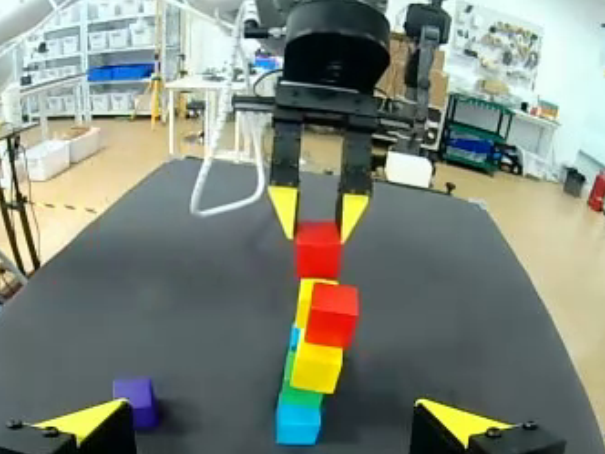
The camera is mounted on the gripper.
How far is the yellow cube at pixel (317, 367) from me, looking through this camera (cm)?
It's 24.4 centimeters away.
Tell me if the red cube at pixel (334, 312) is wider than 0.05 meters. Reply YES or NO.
NO
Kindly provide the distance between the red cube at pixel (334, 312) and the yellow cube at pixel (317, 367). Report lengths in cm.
About 3.9 centimeters.
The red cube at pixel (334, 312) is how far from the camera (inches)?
Roughly 9.3 inches from the viewpoint.
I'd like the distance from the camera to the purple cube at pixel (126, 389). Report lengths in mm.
Roughly 271 millimeters from the viewpoint.
